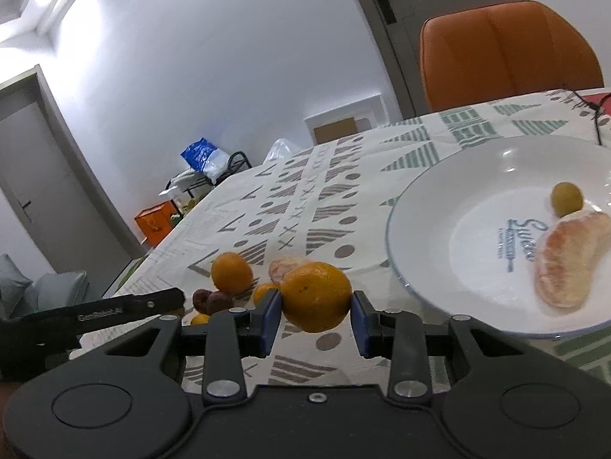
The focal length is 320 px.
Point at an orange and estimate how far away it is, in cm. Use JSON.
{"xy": [317, 292], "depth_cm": 12.8}
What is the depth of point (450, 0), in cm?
119.6
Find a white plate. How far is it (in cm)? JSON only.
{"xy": [448, 226], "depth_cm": 23.4}
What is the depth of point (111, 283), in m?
2.324
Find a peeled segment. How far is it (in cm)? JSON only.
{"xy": [571, 249], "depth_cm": 14.7}
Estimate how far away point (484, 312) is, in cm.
14.9
